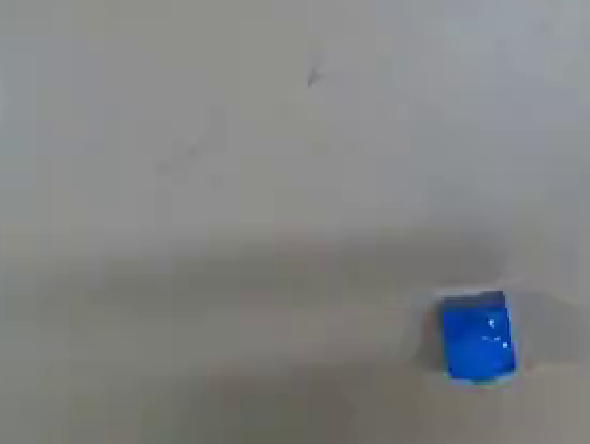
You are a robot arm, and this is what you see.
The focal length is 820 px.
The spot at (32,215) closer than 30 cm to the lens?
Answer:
No.
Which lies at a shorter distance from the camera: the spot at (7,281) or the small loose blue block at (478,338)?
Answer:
The small loose blue block at (478,338).
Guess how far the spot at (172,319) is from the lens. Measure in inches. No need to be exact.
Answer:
Around 17 in.
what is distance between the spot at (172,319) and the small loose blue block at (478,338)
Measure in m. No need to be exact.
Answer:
Around 0.16 m.
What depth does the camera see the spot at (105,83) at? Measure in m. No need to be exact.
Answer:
Around 0.42 m.
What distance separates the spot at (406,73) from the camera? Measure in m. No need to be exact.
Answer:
Around 0.39 m.
